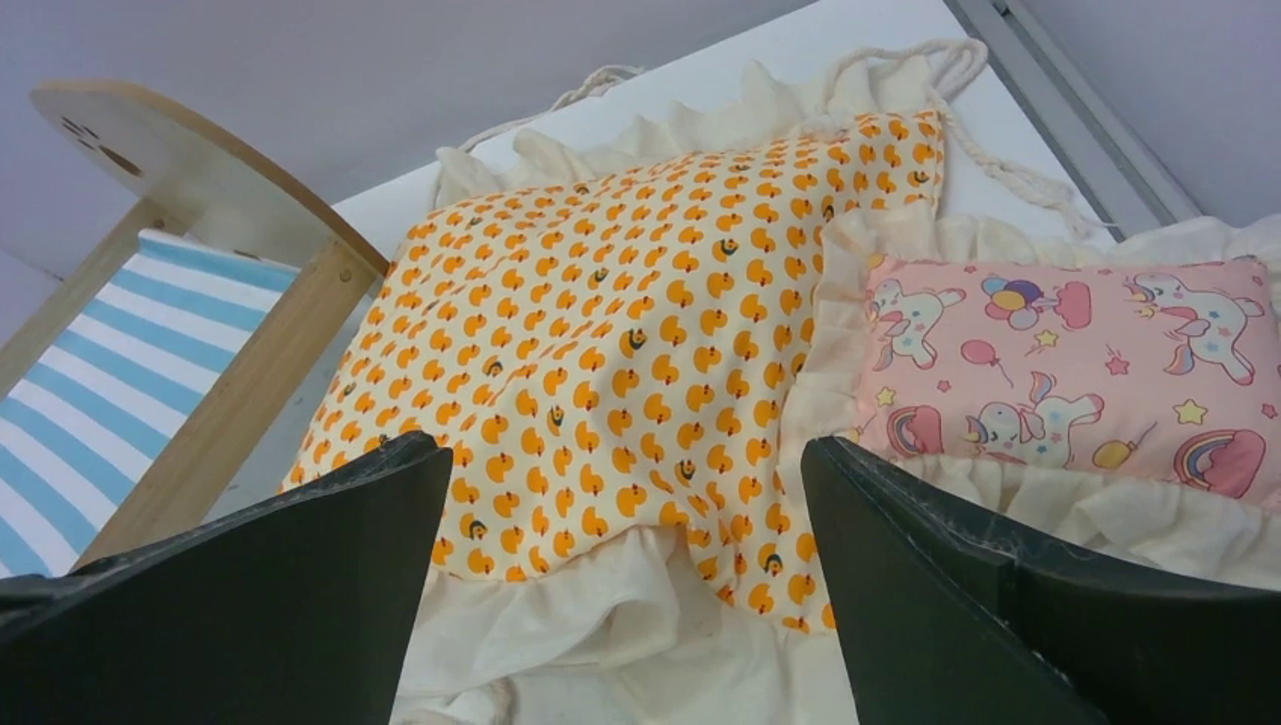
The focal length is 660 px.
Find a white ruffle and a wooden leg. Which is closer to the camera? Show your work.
White ruffle: at (1171, 527), depth ≈ 29.1 cm
Wooden leg: at (171, 499), depth ≈ 44.4 cm
Compare the depths: 29.1 < 44.4
Answer: white ruffle
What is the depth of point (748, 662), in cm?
35.0
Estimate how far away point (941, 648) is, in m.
0.08
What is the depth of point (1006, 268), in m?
0.35
